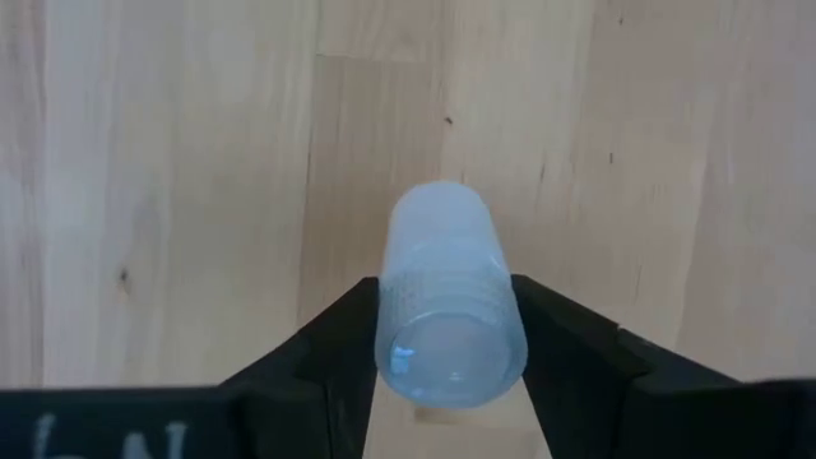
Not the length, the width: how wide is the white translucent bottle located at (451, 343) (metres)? That'd be about 0.030 m.
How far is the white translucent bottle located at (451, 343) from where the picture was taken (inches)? The depth is 3.4 in.
